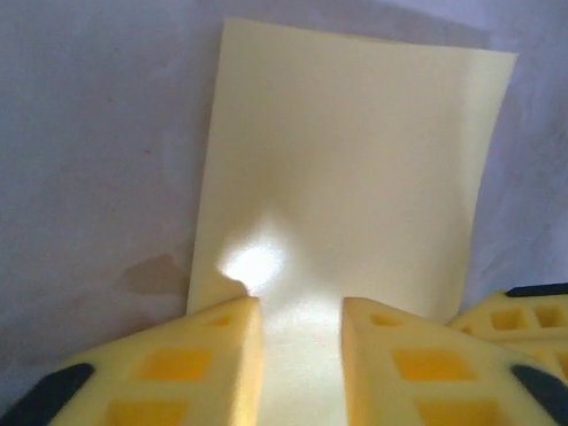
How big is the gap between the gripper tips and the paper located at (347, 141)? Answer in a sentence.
It's 4 cm.
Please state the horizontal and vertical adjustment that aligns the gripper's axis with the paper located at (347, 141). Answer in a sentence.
Go 1 cm right and 3 cm up.
